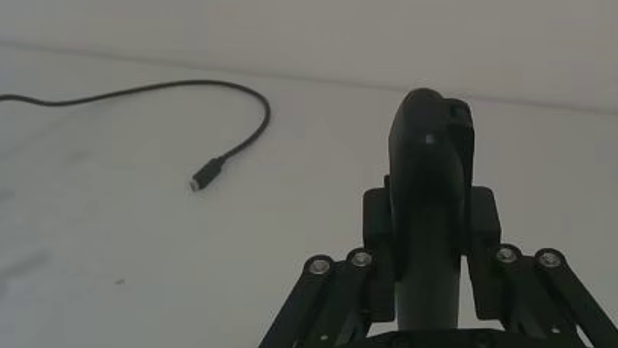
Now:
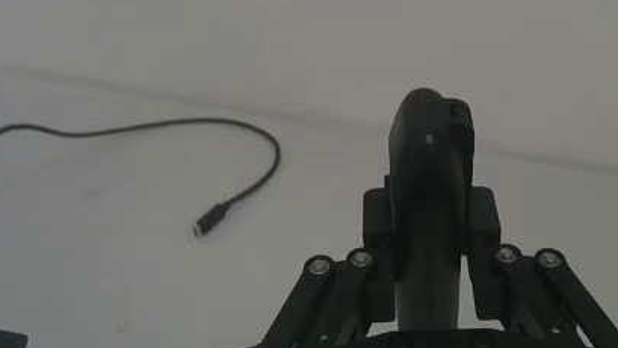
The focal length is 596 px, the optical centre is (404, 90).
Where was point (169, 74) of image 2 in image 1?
[153, 39]
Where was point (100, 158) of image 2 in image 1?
[88, 123]
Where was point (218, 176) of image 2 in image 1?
[209, 135]
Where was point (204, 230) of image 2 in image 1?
[201, 185]
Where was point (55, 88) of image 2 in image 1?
[36, 59]
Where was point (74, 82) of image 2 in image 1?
[56, 52]
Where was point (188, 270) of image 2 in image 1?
[185, 225]
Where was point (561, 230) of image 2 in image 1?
[557, 170]
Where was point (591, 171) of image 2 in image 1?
[584, 113]
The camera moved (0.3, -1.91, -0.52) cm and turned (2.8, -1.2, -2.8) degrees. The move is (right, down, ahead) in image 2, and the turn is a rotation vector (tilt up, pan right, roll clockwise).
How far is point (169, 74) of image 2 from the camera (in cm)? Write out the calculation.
Same point in image 1: (153, 39)
Lens distortion: small
Corrected for the turn = (153, 39) rotated by (-2.8, 1.2, 2.8) degrees = (170, 57)
Disparity in y = 57 − 74 = -17 px
Pixels from centre = 57 − 90 = -33 px
Depth = (focal length × move down − pixels from centre × move ahead) ÷ disparity = (596 × (-1.91) − (-33) × (-0.52)) ÷ (-17) = (-1138.36 − 17.16) ÷ (-17) = -1155.52 ÷ (-17) = 68.0 cm
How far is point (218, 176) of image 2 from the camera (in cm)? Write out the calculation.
Same point in image 1: (209, 135)
Lens distortion: small
Corrected for the turn = (209, 135) rotated by (-2.8, 1.2, 2.8) degrees = (219, 155)
Disparity in y = 155 − 176 = -21 px
Pixels from centre = 155 − 90 = 65 px
Depth = (focal length × move down − pixels from centre × move ahead) ÷ disparity = (596 × (-1.91) − 65 × (-0.52)) ÷ (-21) = (-1138.36 − (-33.8)) ÷ (-21) = -1104.56 ÷ (-21) = 52.6 cm
